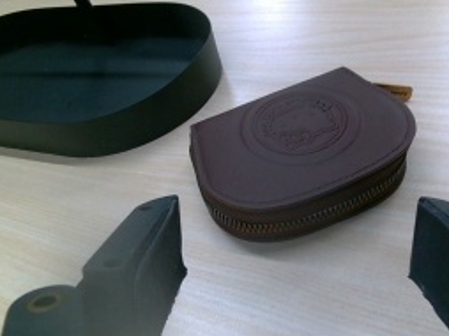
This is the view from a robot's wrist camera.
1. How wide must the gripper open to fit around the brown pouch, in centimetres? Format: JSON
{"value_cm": 10.6}
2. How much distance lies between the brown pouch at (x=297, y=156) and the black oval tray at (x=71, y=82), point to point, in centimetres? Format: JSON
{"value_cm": 24.1}
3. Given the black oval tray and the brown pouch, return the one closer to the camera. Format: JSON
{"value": "brown pouch"}
